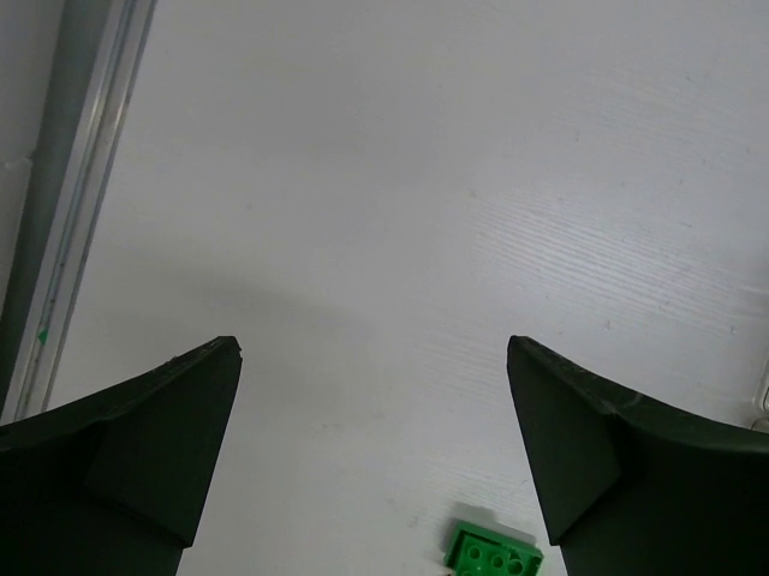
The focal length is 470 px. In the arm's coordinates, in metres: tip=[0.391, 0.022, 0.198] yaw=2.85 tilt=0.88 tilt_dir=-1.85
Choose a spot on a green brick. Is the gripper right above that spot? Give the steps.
Green brick: pixel (494, 553)
Where the gripper would land: (383, 314)
Error right in the image: about 0.076 m
Error up in the image: about -0.165 m
Image right, in the arm's axes = (cos(yaw), sin(yaw)) = (cos(2.85), sin(2.85)) = (-0.958, 0.287)
Image up, in the arm's axes = (-sin(yaw), cos(yaw)) = (-0.287, -0.958)
Move = error right * image right + error up * image up = 0.076 * (-0.958, 0.287) + (-0.165) * (-0.287, -0.958) = (-0.025, 0.180) m
New position = tip + move = (0.391, 0.022) + (-0.025, 0.180) = (0.366, 0.202) m
Distance to move = sqrt((-0.025)^2 + 0.180^2) = 0.182 m
Lined up (within 0.02 m)? 0.182 >= 0.02, so no
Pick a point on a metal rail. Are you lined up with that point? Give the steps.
Metal rail: pixel (72, 205)
Where the gripper would land: (383, 314)
Error right in the image: about -0.240 m
Error up in the image: about 0.084 m
Image right, in the arm's axes = (cos(yaw), sin(yaw)) = (cos(2.85), sin(2.85)) = (-0.958, 0.287)
Image up, in the arm's axes = (-sin(yaw), cos(yaw)) = (-0.287, -0.958)
Move = error right * image right + error up * image up = -0.240 * (-0.958, 0.287) + 0.084 * (-0.287, -0.958) = (0.206, -0.149) m
New position = tip + move = (0.391, 0.022) + (0.206, -0.149) = (0.597, -0.127) m
Distance to move = sqrt(0.206^2 + (-0.149)^2) = 0.254 m
Lined up (within 0.02 m)? 0.254 >= 0.02, so no
